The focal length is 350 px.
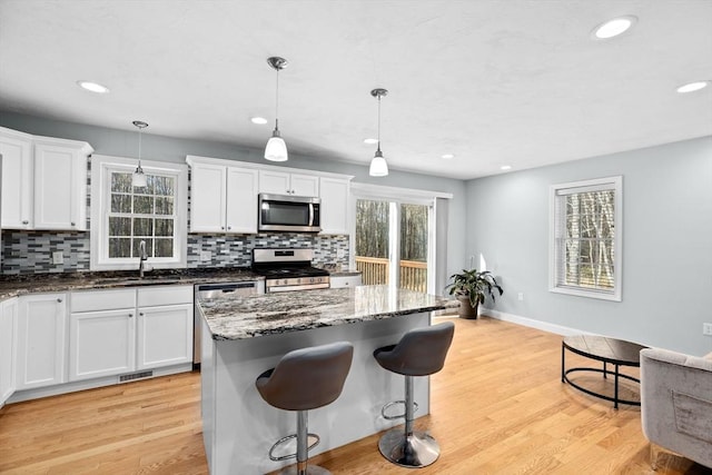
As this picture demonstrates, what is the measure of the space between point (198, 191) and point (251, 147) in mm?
925

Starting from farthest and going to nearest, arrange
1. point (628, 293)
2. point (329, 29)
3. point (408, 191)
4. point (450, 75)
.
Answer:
point (408, 191)
point (628, 293)
point (450, 75)
point (329, 29)

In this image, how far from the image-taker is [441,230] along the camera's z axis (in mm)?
6020

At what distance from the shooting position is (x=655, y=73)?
7.61 ft

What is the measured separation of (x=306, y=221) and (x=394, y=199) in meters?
1.78

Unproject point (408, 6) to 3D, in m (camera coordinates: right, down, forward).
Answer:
(0.25, -1.12, 1.67)

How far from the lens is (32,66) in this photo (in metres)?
2.31

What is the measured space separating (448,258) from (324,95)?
13.8ft

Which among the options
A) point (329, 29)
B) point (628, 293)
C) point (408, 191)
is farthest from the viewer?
point (408, 191)

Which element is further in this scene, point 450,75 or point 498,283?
point 498,283

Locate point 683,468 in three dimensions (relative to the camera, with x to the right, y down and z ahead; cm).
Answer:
(196, 138, 207)

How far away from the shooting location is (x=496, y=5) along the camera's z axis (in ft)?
5.44

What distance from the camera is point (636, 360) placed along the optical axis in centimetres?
275

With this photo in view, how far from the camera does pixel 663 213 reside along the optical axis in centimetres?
395

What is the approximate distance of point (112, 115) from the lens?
3223 millimetres

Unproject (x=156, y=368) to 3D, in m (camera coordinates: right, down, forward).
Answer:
(-1.91, 1.25, 3.31)

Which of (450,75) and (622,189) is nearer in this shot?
(450,75)

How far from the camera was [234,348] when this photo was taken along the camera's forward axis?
1853 mm

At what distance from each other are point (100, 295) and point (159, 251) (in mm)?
938

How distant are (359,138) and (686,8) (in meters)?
2.71

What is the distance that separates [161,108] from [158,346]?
2.19 meters

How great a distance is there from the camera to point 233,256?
14.1 feet

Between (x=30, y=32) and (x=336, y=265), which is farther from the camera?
(x=336, y=265)
